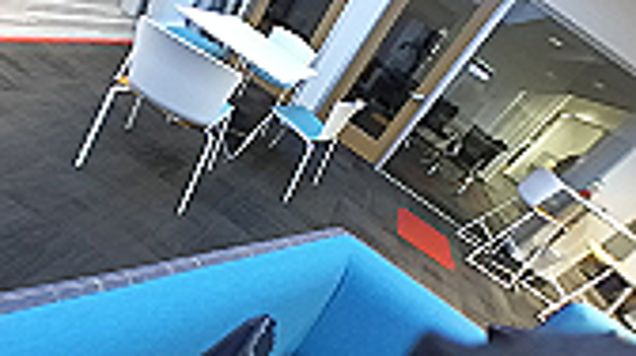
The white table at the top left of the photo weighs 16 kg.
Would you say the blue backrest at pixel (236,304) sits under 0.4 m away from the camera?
no

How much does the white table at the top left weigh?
16 kg

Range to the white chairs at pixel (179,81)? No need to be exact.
1.3 m, roughly.

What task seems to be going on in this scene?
No clear task is visible; the camera is just viewing an office seating area at a tilt.

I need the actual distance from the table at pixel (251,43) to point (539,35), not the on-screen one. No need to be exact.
It's about 2.5 m.

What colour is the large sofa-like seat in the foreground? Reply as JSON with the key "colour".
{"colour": "blue"}

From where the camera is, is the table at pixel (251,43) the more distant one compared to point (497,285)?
no

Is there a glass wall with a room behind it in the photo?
Yes, there is.

